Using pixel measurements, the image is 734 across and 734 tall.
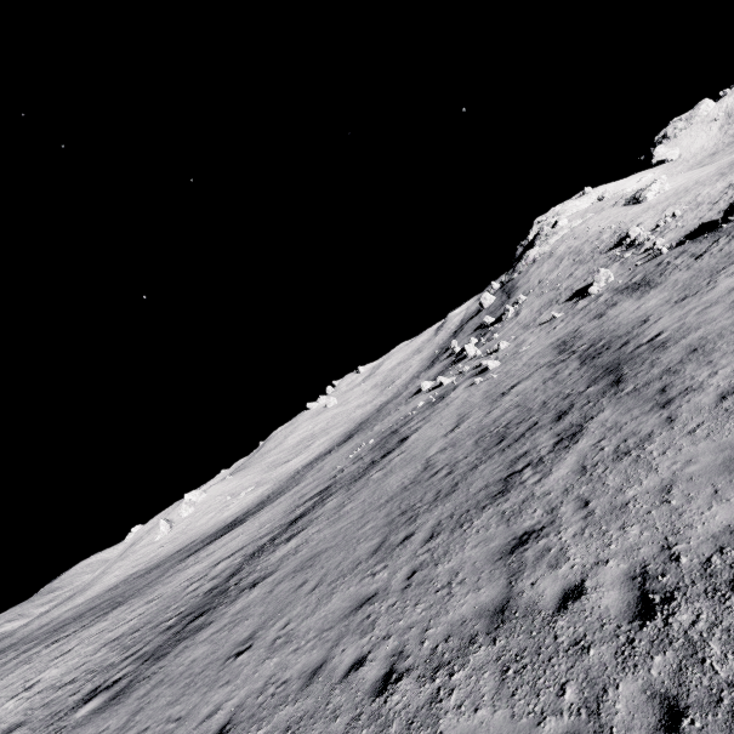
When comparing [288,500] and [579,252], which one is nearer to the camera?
[288,500]

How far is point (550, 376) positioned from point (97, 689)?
22170 millimetres

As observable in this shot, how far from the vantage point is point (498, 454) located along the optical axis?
1277 centimetres

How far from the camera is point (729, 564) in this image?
4633mm

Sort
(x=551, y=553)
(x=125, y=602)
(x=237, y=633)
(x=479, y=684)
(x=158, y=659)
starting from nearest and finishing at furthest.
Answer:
(x=479, y=684) < (x=551, y=553) < (x=237, y=633) < (x=158, y=659) < (x=125, y=602)

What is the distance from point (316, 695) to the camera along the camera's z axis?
705 cm

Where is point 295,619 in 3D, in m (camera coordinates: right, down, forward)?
(-1.89, 6.77, 10.46)

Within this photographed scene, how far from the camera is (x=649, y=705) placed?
3.82 m

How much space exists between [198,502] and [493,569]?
7145 centimetres

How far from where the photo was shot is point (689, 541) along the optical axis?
5269 mm

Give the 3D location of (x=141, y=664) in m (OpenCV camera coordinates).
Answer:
(-8.34, 11.05, 14.63)

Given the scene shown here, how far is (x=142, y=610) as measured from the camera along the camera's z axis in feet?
76.3

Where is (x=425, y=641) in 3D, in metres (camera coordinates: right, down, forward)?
(1.01, 4.70, 6.63)

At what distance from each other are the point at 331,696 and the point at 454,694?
2.63 meters

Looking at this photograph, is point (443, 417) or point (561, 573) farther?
point (443, 417)

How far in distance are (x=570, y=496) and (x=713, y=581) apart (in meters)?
3.42

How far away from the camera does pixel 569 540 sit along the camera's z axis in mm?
6771

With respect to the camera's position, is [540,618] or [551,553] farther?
[551,553]

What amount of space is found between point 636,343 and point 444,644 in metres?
13.5

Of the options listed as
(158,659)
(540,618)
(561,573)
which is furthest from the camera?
(158,659)

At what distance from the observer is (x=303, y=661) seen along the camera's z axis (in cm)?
832

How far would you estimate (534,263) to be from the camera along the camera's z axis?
75.5m

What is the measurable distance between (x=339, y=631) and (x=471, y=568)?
334cm
